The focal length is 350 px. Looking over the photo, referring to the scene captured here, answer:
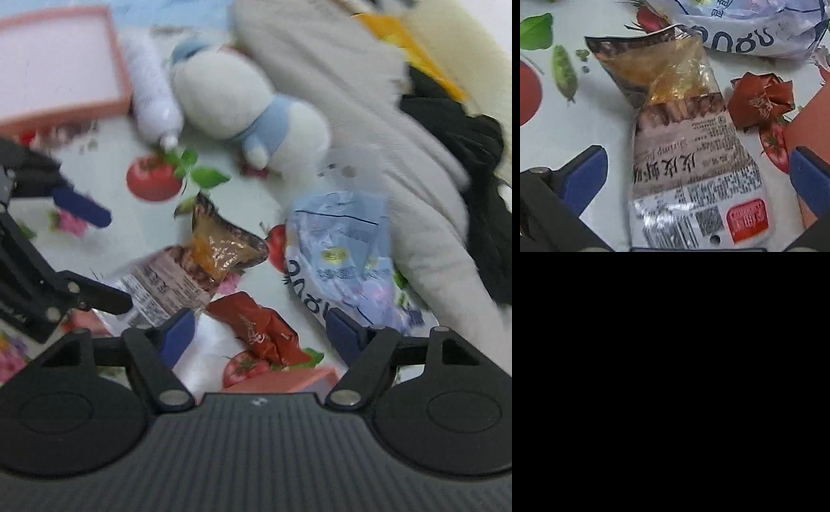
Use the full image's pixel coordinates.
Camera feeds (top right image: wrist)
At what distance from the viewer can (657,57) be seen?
0.804ft

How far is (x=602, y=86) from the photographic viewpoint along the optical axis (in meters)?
0.272

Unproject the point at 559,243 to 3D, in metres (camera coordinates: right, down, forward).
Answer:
(-0.024, 0.025, 0.069)

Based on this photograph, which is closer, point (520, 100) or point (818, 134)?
point (520, 100)

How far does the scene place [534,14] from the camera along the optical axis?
0.284 metres

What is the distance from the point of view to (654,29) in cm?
34.2

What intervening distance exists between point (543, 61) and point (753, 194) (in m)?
0.188

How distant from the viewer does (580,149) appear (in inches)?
9.15

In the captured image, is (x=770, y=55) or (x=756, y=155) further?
(x=770, y=55)

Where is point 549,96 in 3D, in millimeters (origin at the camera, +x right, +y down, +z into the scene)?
(-91, -19, 245)

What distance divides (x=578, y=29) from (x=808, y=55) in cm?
28.8

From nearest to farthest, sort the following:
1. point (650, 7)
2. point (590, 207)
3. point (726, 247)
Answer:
point (590, 207)
point (726, 247)
point (650, 7)

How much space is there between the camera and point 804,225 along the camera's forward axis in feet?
0.907

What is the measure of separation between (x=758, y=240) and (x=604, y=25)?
22.7cm

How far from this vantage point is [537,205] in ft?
0.267

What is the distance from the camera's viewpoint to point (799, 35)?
0.371m

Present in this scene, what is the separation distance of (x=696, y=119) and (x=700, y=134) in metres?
0.011
